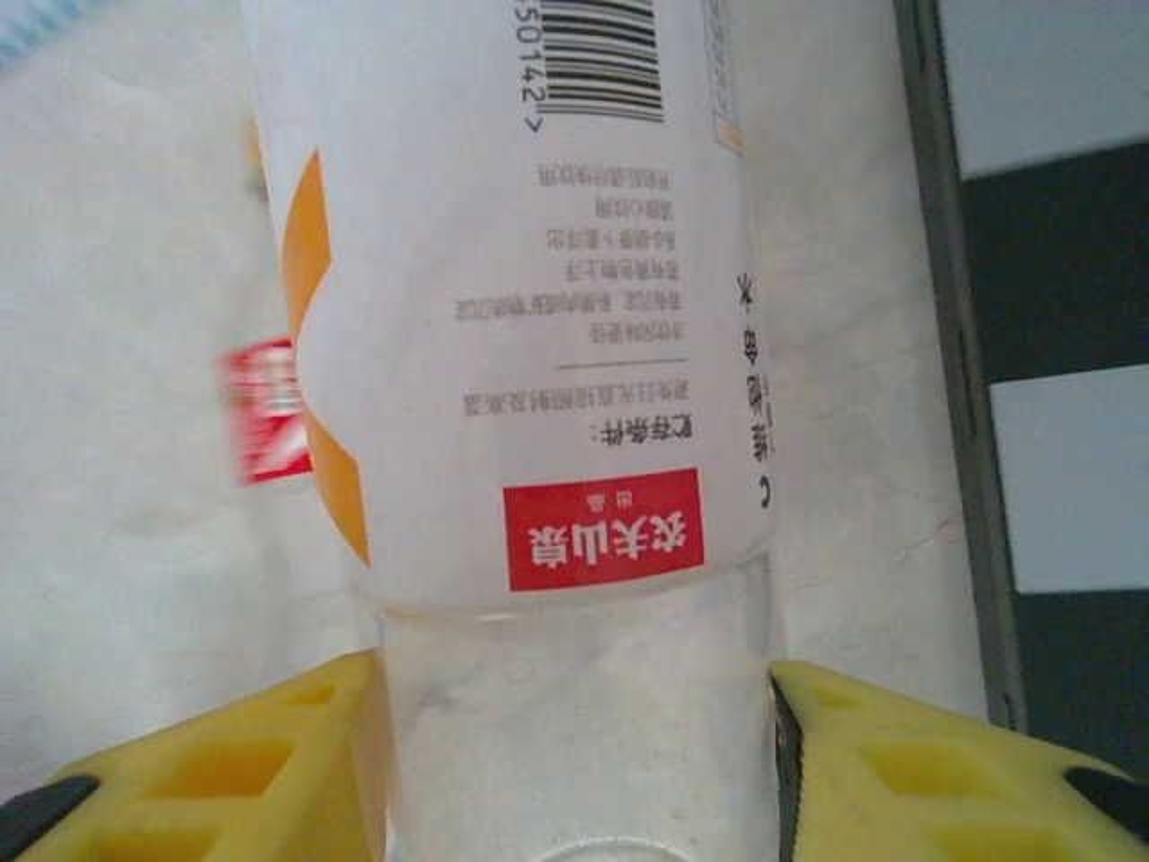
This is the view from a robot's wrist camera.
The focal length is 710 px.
Relative to the camera, the red label located at x=607, y=530 sits at a depth of 0.071 m.
The vector from the bottle located at x=508, y=193 to the red label located at x=607, y=530 has a length of 0.035 m.
Along its longest axis, the red label located at x=607, y=530 measures 0.020 m.
Side to side, the width of the red label located at x=607, y=530 is about 0.010 m.
